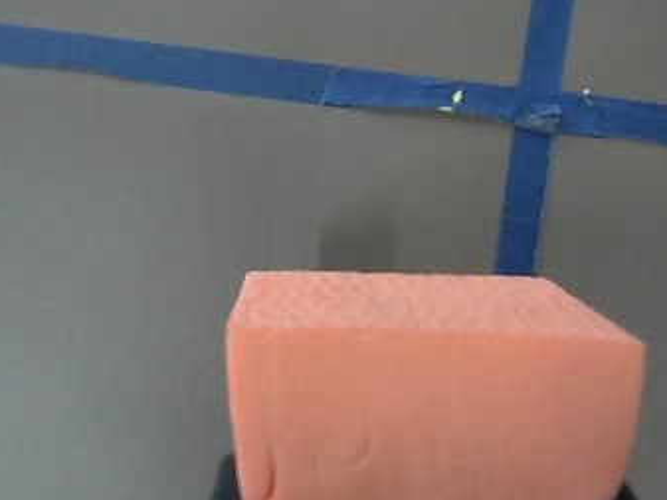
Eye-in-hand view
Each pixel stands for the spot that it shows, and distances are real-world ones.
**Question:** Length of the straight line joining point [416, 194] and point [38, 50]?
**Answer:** approx 0.096 metres

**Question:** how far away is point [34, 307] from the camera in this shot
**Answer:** I'd say 0.219 metres.

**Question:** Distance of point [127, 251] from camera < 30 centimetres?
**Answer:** yes

